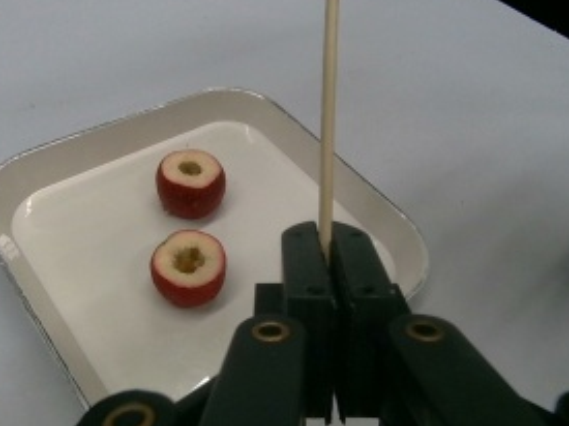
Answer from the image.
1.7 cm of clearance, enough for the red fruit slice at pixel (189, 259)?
no
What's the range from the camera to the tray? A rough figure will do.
roughly 20 cm
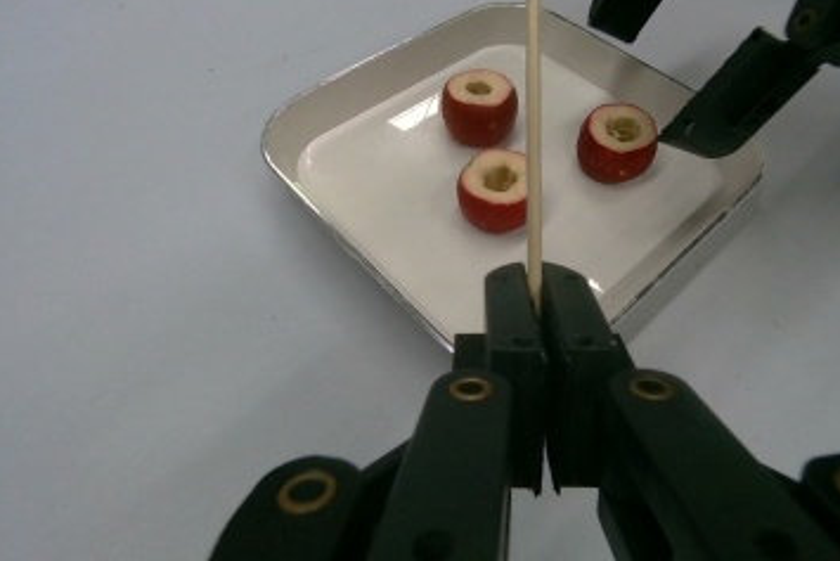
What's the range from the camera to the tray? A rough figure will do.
roughly 21 cm
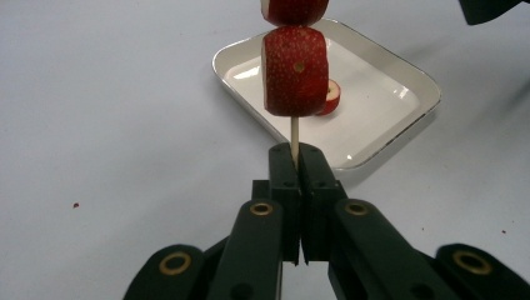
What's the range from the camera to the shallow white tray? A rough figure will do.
roughly 24 cm
